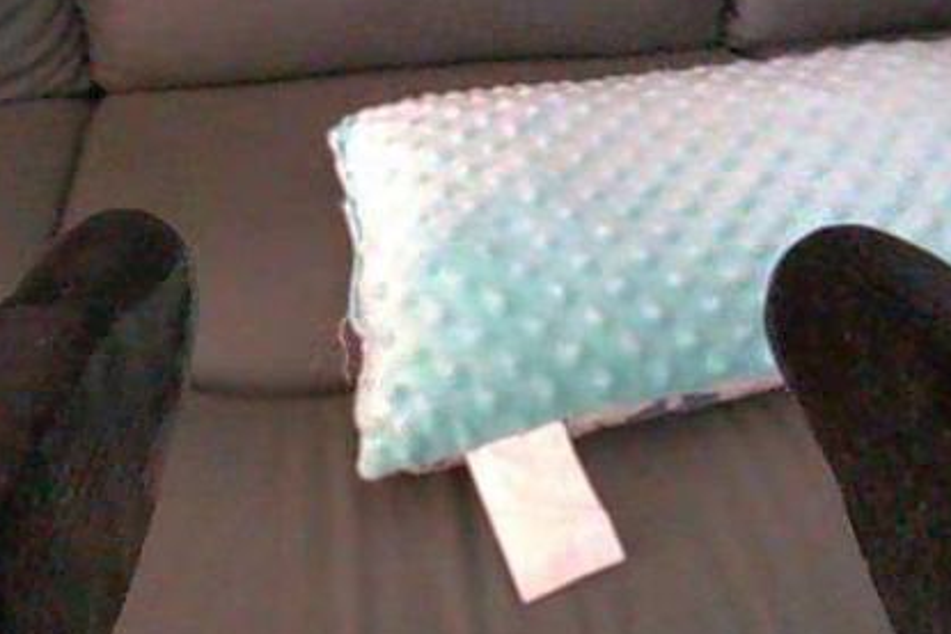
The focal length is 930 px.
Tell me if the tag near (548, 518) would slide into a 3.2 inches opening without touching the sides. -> yes
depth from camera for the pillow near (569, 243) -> about 17.0 inches
